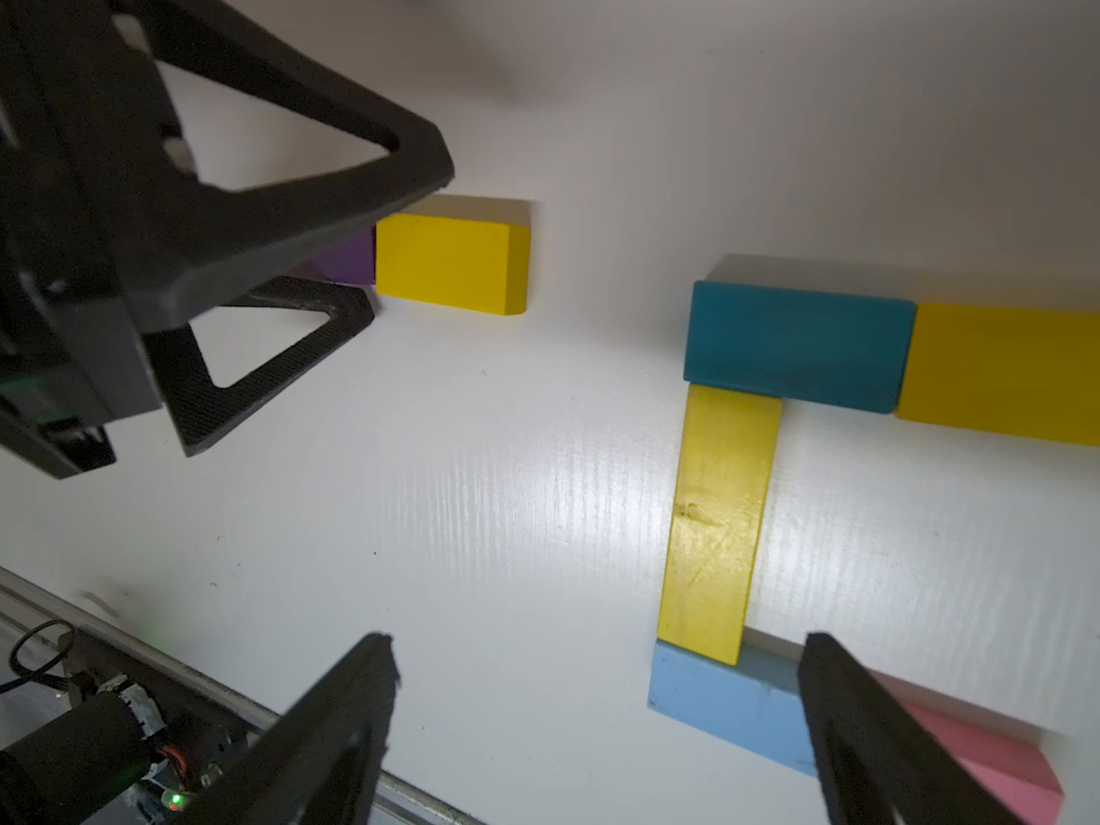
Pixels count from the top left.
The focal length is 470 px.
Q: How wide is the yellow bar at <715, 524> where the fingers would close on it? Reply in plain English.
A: The breadth of the yellow bar at <715, 524> is about 2.9 centimeters.
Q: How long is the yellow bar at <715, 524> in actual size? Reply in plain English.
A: In the real world, the longest dimension of the yellow bar at <715, 524> is about 8.8 centimeters.
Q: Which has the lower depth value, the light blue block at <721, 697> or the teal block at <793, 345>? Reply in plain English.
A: Of the light blue block at <721, 697> and the teal block at <793, 345>, the shallower in depth is the teal block.
